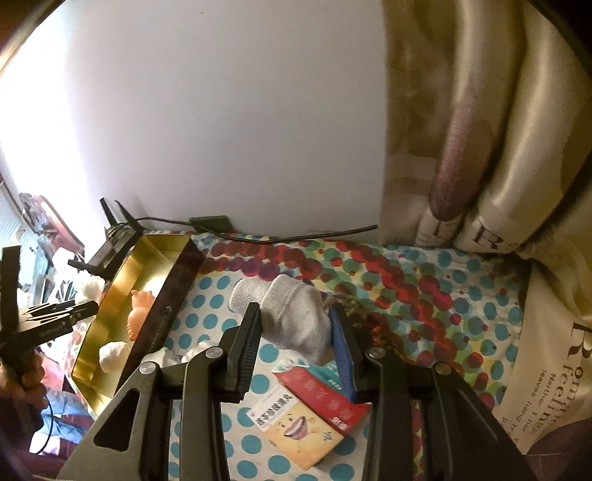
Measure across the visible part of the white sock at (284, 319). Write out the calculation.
True size ≈ 3.8 cm
Edges: (273, 344), (301, 282)
Apparent size = √((301 - 273)² + (344 - 282)²) = 68 px
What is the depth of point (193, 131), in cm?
25.5
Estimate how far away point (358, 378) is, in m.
0.070
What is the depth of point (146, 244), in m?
0.388
